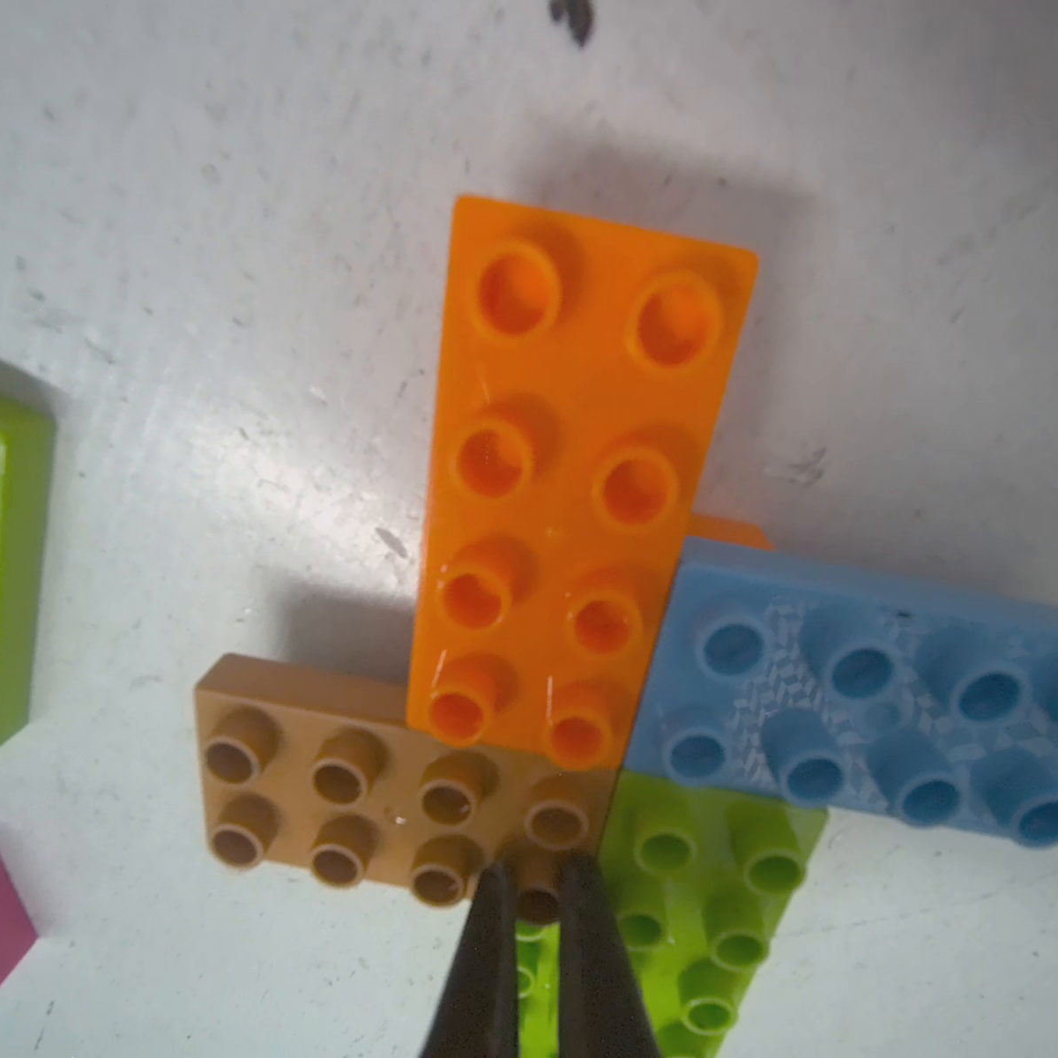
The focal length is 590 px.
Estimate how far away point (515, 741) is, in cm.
8.5
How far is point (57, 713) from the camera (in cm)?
11.2
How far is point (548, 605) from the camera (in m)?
0.076
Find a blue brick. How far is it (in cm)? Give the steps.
Location: (921, 703)
Edge pixels: (879, 813), (924, 583)
Size in the image = sqrt((924 - 879)^2 + (813 - 583)^2) = 234 px
Real size ≈ 3.1 cm
Distance = focal length * real size / size in the image = 590 * 3.1 / 234 = 7.8 cm
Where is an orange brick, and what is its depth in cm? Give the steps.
Location: (592, 317)
Edge pixels: (504, 746), (609, 223)
Size in the image = sqrt((609 - 504)^2 + (746 - 223)^2) = 533 px
Real size ≈ 6.3 cm
Distance = focal length * real size / size in the image = 590 * 6.3 / 533 = 7.0 cm
